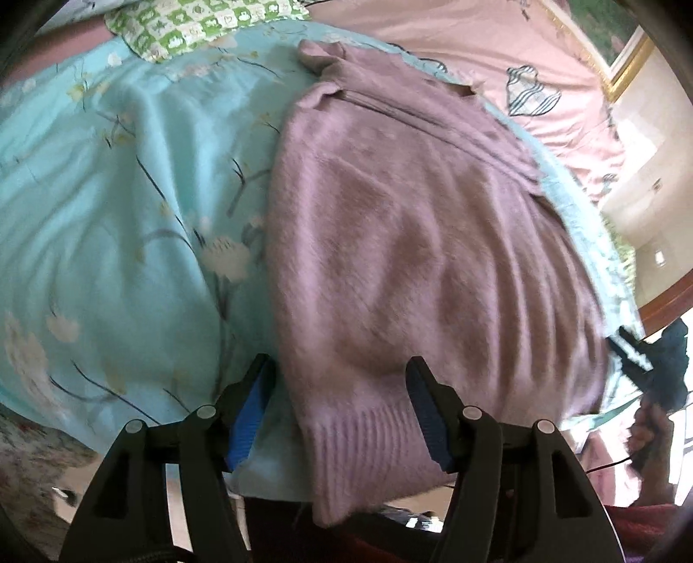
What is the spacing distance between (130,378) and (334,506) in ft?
0.356

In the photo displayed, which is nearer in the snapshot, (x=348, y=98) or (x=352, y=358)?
(x=352, y=358)

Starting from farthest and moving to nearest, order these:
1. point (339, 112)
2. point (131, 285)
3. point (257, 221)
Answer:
point (339, 112) > point (257, 221) > point (131, 285)

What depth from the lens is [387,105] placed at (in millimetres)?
258

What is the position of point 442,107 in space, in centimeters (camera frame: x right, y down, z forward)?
(14.6, -26.4, 29.8)

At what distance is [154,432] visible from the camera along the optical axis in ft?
0.207

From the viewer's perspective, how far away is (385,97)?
0.251 meters

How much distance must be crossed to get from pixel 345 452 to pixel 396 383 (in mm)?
41

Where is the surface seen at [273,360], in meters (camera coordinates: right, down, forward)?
(-0.031, 0.031, 0.116)

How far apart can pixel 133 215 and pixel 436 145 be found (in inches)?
11.82

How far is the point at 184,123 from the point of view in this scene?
0.150m

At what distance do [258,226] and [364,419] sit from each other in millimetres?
109

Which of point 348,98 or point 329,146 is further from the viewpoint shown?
point 348,98

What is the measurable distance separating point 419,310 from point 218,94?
0.263m

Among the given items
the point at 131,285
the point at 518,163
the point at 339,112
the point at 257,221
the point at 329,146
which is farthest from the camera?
the point at 518,163

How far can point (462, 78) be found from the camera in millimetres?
454

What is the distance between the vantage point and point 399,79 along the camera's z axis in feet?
0.968

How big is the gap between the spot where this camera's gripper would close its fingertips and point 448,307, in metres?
0.070

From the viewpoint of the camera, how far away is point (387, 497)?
0.101 m

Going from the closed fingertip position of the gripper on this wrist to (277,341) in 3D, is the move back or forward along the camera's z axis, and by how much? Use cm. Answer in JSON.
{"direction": "back", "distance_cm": 1.9}

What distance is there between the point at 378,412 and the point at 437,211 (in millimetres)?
151

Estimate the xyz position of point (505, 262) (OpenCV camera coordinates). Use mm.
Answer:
(133, -24, 187)

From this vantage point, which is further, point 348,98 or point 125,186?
point 348,98

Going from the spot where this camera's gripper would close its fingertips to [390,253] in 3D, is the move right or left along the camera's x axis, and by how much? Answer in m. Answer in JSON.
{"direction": "right", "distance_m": 0.028}

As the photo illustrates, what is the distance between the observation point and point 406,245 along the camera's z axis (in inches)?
6.20

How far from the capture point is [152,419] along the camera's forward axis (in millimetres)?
88

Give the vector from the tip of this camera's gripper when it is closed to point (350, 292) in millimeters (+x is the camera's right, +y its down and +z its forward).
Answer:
(4, -34, 0)
